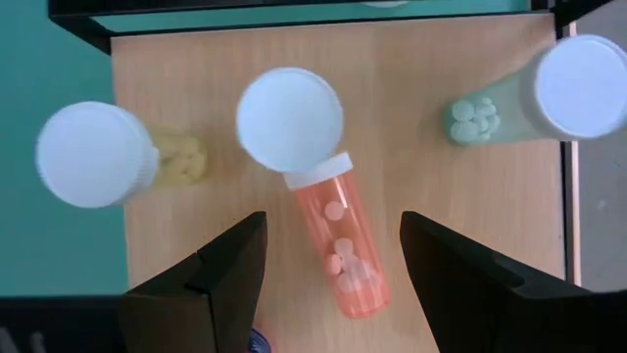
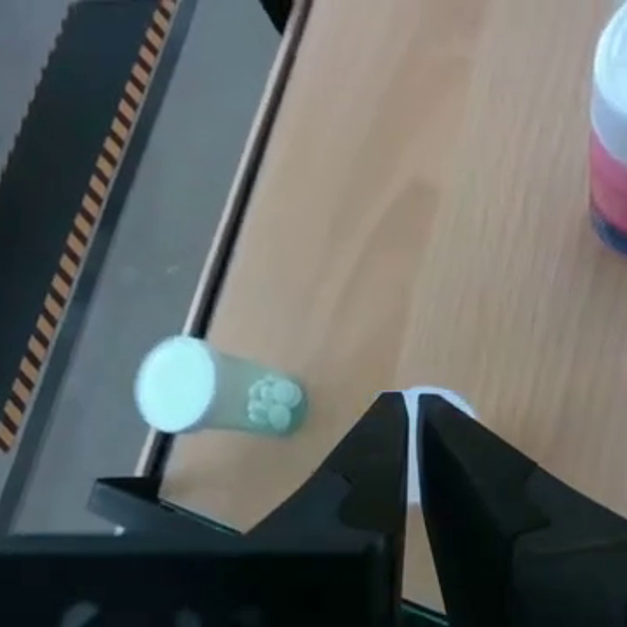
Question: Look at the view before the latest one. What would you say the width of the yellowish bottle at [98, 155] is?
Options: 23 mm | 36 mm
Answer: 23 mm

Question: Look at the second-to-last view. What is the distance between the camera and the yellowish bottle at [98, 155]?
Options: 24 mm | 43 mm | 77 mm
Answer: 77 mm

